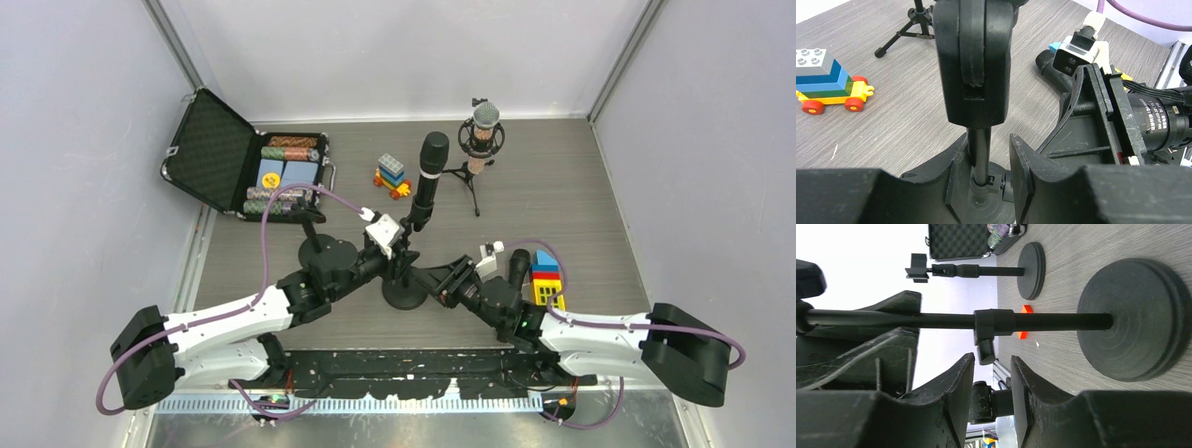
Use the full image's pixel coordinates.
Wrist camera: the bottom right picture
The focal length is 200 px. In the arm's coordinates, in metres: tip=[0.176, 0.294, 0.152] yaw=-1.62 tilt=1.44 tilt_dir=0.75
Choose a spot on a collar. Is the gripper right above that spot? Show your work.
Collar: pixel (994, 324)
Going straight down, the gripper lands at: (990, 359)
Gap right in the image ≈ -0.005 m
Gap up in the image ≈ 0.025 m
Image right, in the arm's axes = (cos(yaw), sin(yaw)) = (cos(-1.62), sin(-1.62)) = (-0.049, -0.999)
Image up, in the arm's axes = (-sin(yaw), cos(yaw)) = (0.999, -0.049)
Move = gap right · image right + gap up · image up = -0.005 · (-0.049, -0.999) + 0.025 · (0.999, -0.049) = (0.025, 0.004) m
Target = tip + move = (0.176, 0.294) + (0.025, 0.004) = (0.201, 0.298) m
Length of the move = √(0.025² + 0.004²) = 0.025 m
Lined up (within 0.02 m)? 0.025 ≥ 0.02, so no
